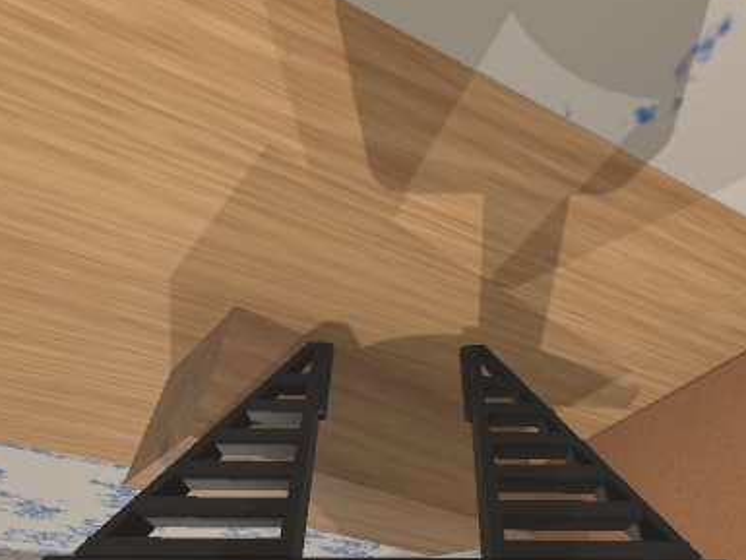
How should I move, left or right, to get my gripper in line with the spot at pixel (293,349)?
That's left.

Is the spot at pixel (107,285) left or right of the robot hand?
It's left for the spot at pixel (107,285).

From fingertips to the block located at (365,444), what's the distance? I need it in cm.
Around 3.1cm, I'd say.

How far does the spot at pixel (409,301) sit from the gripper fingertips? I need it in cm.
Distance is 1.2cm.

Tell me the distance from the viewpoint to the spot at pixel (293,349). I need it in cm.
Estimated at 12.7cm.

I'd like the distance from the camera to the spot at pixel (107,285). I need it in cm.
Roughly 11.9cm.

